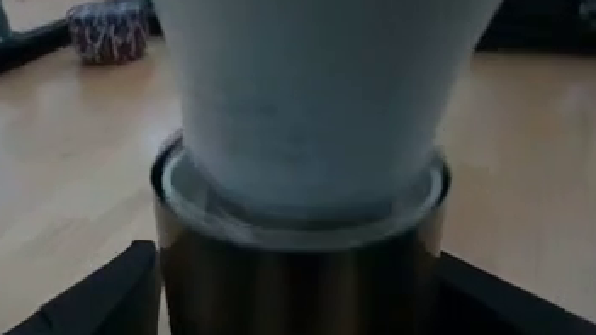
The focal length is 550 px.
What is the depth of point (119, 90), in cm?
35.5
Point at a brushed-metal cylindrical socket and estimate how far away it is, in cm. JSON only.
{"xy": [299, 305], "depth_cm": 7.6}
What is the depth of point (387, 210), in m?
0.077
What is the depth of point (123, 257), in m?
0.095
